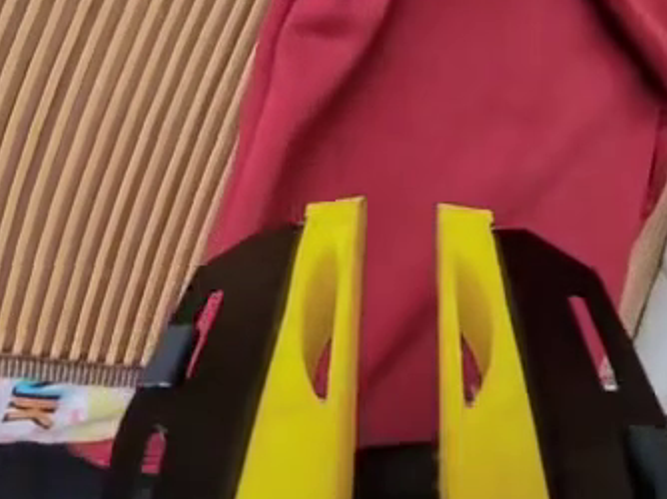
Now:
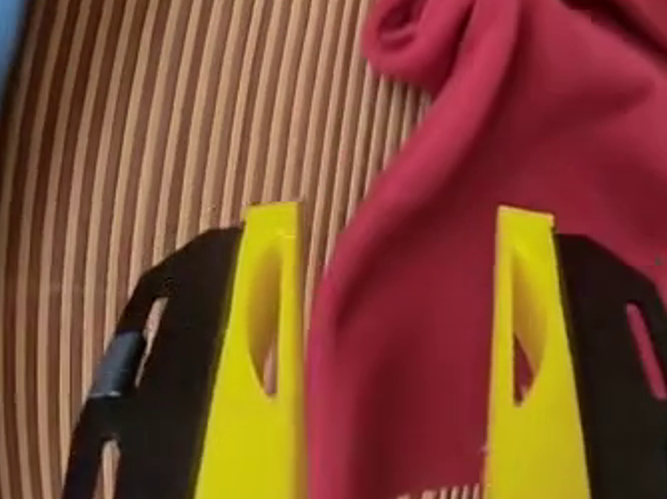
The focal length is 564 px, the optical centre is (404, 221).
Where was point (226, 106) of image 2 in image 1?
out of view
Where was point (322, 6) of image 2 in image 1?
out of view
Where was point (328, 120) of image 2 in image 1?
out of view
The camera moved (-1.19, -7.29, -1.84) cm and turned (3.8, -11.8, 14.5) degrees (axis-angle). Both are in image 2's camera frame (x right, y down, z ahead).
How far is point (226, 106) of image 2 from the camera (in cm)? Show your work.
In image 1: out of view, so can't triangulate
Depth by eye ≈ 19.9 cm
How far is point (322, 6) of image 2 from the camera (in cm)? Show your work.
In image 1: out of view, so can't triangulate
Depth by eye ≈ 21.6 cm
